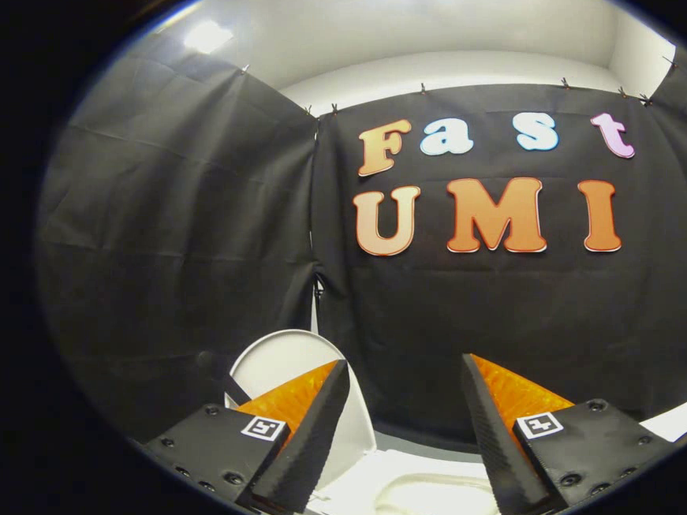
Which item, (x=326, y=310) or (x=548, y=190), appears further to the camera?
(x=326, y=310)

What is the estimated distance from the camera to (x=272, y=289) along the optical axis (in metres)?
1.188

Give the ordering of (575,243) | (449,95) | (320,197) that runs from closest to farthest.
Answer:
(575,243) < (449,95) < (320,197)

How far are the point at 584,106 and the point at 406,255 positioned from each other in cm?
117.8

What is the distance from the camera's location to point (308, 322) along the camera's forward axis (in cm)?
135.0

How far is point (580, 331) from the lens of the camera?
56.4cm

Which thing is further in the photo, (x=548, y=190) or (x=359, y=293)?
(x=359, y=293)

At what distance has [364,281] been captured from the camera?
1.172m

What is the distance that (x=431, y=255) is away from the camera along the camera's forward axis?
0.953 meters

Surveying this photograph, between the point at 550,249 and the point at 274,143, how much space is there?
1343 millimetres

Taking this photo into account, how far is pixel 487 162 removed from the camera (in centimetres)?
81.2

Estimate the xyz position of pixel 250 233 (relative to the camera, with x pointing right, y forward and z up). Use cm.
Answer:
(-42.5, 108.5, 11.9)

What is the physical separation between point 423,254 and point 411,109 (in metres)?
0.845

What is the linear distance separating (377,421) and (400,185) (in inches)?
56.77

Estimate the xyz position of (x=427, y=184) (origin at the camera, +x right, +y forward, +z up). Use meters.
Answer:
(0.339, 0.975, 0.348)

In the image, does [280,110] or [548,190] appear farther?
[280,110]

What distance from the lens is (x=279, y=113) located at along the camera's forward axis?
1125mm

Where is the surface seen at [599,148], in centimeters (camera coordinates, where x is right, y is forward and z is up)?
(95.3, 50.5, 50.7)

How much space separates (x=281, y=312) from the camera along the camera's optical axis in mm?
1221

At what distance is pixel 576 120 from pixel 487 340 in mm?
1147

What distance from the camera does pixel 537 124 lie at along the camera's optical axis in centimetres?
66.8

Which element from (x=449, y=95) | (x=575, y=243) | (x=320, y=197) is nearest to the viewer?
(x=575, y=243)

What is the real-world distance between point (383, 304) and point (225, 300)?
27.24 inches
